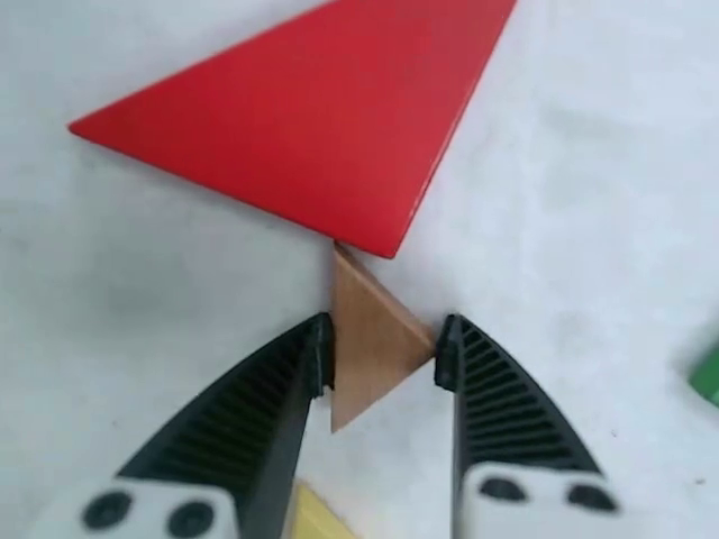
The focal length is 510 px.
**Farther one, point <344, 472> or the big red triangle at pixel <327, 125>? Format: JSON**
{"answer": "point <344, 472>"}

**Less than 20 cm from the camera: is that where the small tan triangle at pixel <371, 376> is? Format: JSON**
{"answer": true}

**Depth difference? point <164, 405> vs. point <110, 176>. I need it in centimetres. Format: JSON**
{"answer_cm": 2.4}

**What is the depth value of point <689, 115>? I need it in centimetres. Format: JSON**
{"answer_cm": 10.3}

